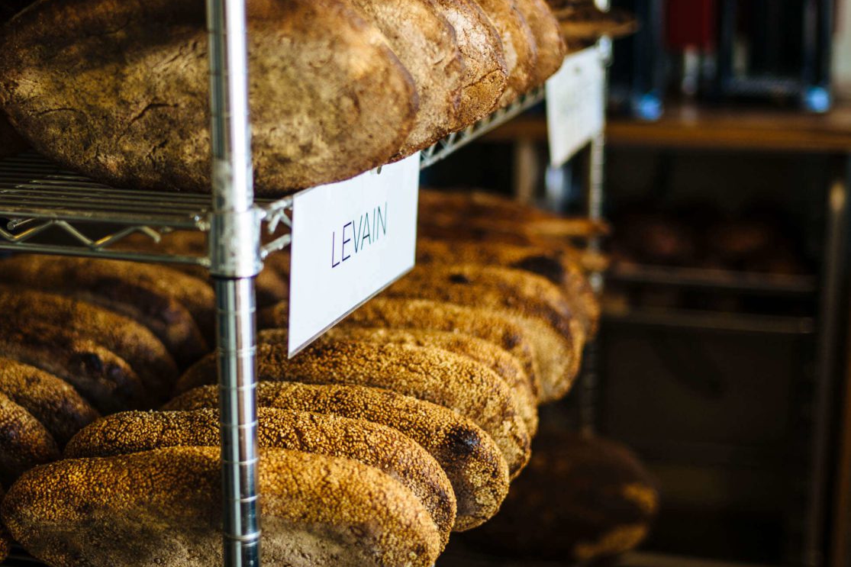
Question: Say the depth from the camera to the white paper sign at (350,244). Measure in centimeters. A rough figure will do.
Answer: About 128 centimeters

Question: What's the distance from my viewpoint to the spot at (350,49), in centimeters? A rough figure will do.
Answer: About 119 centimeters

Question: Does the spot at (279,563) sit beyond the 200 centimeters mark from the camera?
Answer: No

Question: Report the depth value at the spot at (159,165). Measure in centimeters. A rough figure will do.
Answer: About 125 centimeters

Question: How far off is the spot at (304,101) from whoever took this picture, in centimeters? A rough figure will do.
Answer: About 119 centimeters

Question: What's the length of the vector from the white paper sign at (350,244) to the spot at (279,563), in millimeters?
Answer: About 206 millimeters

